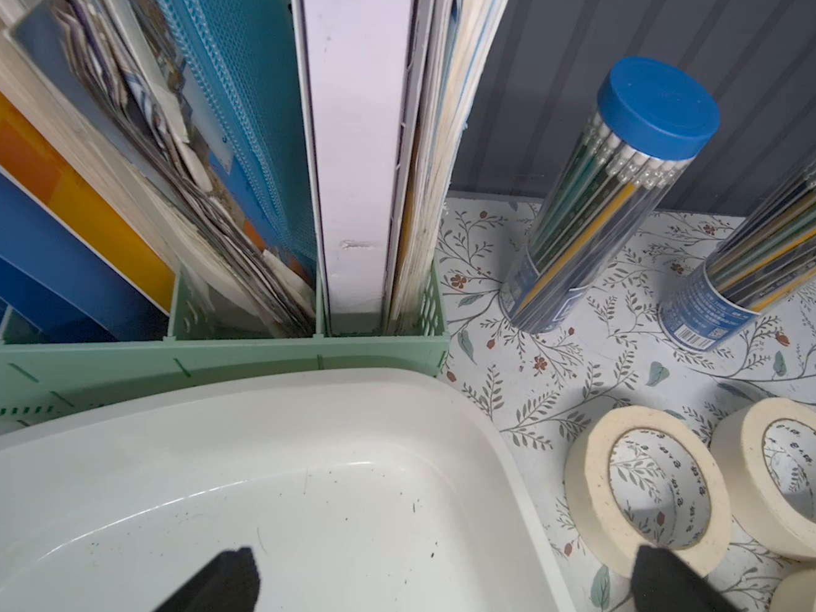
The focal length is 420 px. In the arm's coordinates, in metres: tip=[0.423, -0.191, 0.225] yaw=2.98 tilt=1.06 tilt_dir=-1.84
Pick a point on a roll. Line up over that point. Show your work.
Roll: at (644, 482)
Spot straight below the gripper: (378, 606)
Error right in the picture ≈ 0.208 m
Error up in the picture ≈ 0.081 m
Picture right, in the arm's axes = (cos(yaw), sin(yaw)) = (cos(2.98), sin(2.98)) = (-0.987, 0.161)
Picture up, in the arm's axes = (-sin(yaw), cos(yaw)) = (-0.161, -0.987)
Move = error right * picture right + error up * picture up = 0.208 * (-0.987, 0.161) + 0.081 * (-0.161, -0.987) = (-0.218, -0.046) m
Target = tip + move = (0.423, -0.191) + (-0.218, -0.046) = (0.205, -0.237) m
Length of the move = sqrt((-0.218)^2 + (-0.046)^2) = 0.223 m
Already lined up (within 0.02 m)? 0.223 >= 0.02, so no
